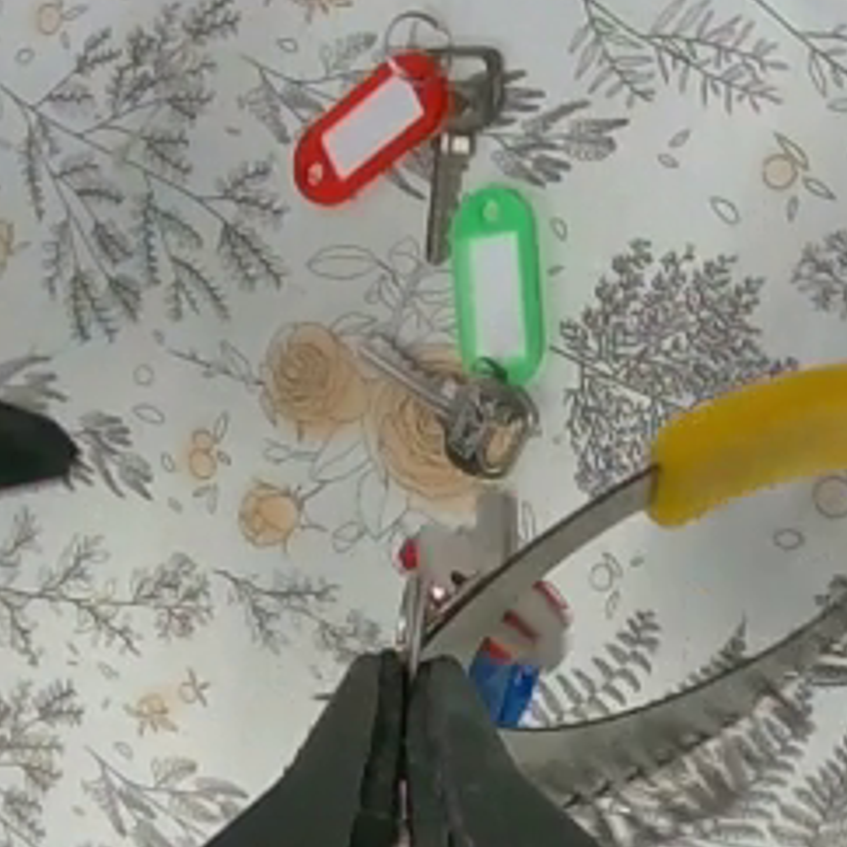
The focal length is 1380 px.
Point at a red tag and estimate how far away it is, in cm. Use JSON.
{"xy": [393, 110], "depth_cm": 34.1}
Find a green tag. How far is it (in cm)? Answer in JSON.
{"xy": [495, 232], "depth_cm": 33.2}
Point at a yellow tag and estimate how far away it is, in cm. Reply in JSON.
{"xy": [782, 446], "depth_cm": 19.0}
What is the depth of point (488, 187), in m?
0.33
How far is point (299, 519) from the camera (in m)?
0.36
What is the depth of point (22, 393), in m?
0.41
